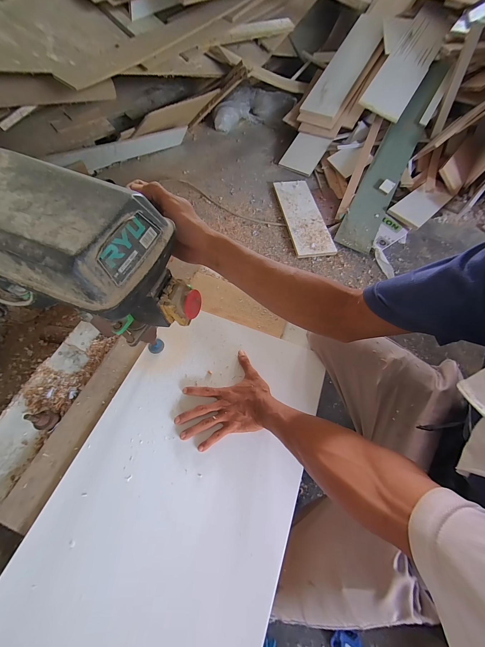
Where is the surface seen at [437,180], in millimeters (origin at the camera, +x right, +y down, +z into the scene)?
(933, -682, 1168)

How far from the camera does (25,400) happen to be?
510mm

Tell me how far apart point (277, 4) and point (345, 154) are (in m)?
0.793

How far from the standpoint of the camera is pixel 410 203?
111.3 centimetres

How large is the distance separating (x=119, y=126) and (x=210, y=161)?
0.480 meters

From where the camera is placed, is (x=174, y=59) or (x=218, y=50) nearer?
(x=174, y=59)

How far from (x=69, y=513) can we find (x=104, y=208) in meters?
0.484

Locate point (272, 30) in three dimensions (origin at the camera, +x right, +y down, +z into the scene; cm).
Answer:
(14.4, -139.6, 116.7)

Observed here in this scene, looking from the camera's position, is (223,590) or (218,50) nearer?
(223,590)

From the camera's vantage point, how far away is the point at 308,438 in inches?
12.70

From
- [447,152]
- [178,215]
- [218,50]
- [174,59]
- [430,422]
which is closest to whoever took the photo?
[178,215]

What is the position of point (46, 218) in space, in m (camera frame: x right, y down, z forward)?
(-0.191, -0.102, 0.238)

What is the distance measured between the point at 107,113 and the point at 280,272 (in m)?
1.404

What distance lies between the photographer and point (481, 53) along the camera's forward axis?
1082 millimetres

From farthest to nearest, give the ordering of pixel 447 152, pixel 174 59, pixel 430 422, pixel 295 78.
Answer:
pixel 295 78 → pixel 447 152 → pixel 174 59 → pixel 430 422

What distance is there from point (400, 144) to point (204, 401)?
1.457 meters

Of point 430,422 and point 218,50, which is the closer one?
point 430,422

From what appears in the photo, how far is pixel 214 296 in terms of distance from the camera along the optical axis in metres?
0.640

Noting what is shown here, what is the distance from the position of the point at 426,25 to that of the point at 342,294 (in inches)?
67.81

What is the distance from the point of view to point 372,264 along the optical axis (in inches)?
39.46

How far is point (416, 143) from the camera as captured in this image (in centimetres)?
117.7

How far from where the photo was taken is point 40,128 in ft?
3.362

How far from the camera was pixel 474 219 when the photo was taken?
1126 millimetres
